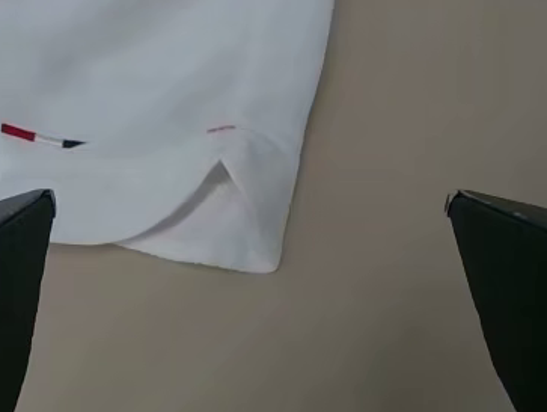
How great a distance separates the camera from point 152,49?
0.725 ft

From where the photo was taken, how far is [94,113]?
20.9cm

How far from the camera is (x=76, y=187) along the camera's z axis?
19.7 centimetres

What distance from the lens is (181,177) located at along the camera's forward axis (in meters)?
0.194

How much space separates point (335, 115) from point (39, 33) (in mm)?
119

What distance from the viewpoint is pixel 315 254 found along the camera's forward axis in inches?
7.17

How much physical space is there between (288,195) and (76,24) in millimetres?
111

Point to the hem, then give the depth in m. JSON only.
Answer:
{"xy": [21, 132], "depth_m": 0.210}

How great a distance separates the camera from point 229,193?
0.191 meters

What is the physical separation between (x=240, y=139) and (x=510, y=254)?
12.2 centimetres

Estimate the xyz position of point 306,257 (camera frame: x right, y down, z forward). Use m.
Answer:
(0.010, 0.015, 0.182)

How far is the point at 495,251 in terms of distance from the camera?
0.094m

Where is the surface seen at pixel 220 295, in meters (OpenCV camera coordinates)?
(-0.016, 0.026, 0.179)

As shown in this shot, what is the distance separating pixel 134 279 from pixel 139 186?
0.102 ft

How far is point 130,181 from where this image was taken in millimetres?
195
